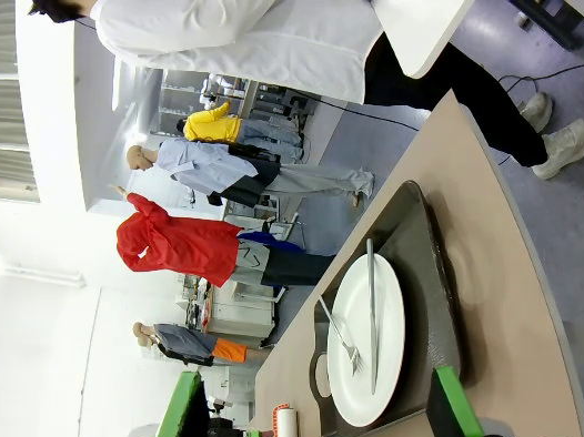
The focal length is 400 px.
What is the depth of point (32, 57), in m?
2.351
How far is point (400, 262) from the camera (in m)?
0.553
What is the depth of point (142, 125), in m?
4.419
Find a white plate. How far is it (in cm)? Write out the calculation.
Position in the image: (360, 407)
Endpoints: (366, 256), (366, 424)
Apparent span = 424 - 256 = 168 px
Actual span ≈ 25.0 cm
Distance from the camera = focal length × actual span / apparent span = 400 × 25.0 / 168 = 59.5 cm
